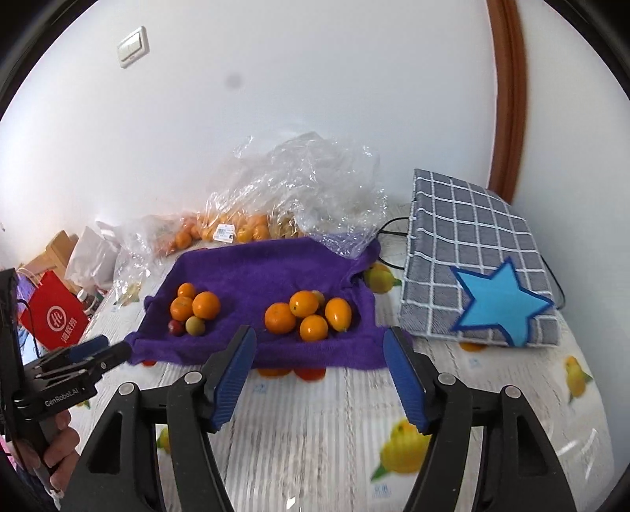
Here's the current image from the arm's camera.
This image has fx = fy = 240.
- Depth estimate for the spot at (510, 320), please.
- I'd say 9 in.
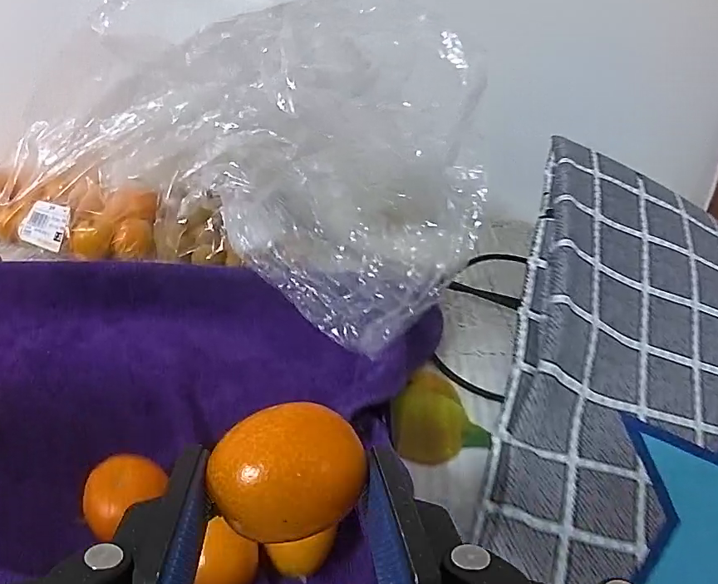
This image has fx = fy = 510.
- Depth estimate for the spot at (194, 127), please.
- I'd say 14 in.
